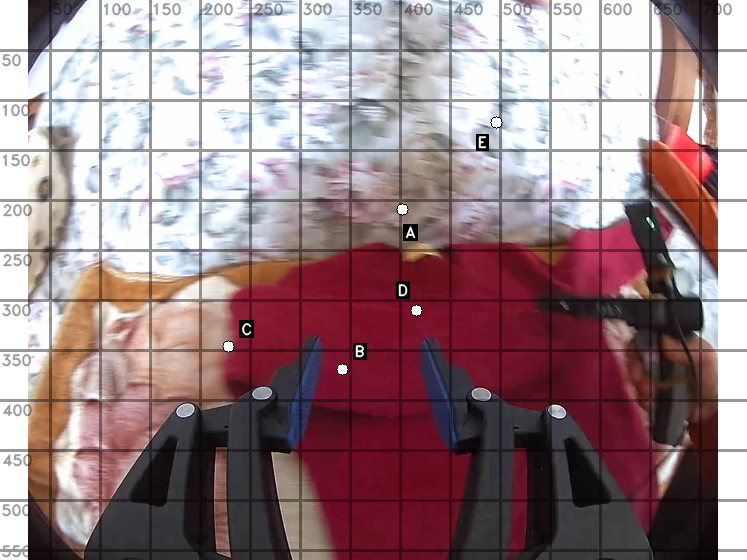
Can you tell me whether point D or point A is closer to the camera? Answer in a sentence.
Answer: I'd say point D.
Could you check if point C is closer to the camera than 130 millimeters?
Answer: No
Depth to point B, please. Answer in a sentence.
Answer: I'd estimate 213 millimeters.
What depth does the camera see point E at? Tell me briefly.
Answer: 298 millimeters or so.
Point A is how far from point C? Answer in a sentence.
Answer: My estimate is 262 millimeters.
